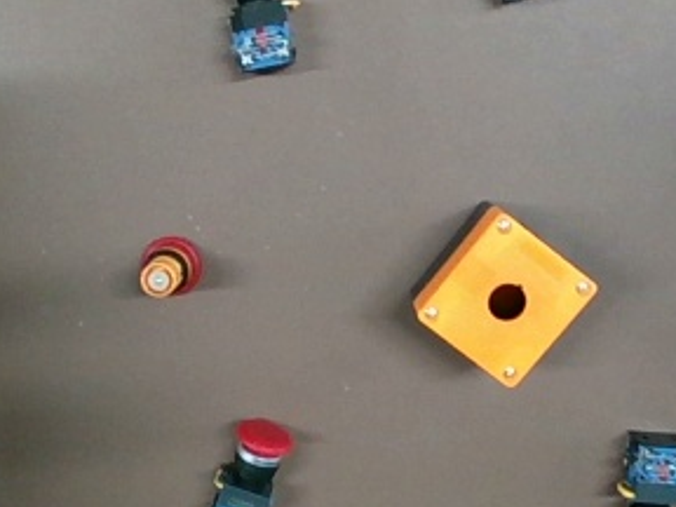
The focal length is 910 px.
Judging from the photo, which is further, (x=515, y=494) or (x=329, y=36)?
(x=515, y=494)

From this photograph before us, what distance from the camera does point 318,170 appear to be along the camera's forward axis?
0.569m

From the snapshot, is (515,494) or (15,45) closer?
(15,45)

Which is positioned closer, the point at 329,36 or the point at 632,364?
the point at 329,36

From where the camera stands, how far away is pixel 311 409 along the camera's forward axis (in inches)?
23.54

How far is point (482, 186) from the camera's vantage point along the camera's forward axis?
571 millimetres

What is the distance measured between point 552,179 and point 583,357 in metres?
0.118

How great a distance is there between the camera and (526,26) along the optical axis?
553 mm

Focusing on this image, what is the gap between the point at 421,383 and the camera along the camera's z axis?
59.4 centimetres

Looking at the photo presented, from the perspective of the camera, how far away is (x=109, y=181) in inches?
22.47

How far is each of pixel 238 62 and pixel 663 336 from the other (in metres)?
0.319

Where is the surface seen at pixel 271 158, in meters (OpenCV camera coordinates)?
(-0.042, -0.059, 0.568)

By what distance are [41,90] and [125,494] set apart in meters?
0.273

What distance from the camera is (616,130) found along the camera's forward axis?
0.564 meters

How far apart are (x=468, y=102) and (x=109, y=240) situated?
242mm

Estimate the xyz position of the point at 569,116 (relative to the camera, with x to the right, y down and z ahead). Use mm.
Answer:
(140, -84, 563)

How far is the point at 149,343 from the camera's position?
590 millimetres

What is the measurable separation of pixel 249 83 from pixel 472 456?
28.2 cm

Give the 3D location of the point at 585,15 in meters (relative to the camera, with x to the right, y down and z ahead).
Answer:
(0.147, -0.142, 0.552)

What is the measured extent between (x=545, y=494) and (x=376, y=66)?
301 millimetres

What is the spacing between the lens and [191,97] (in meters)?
0.561
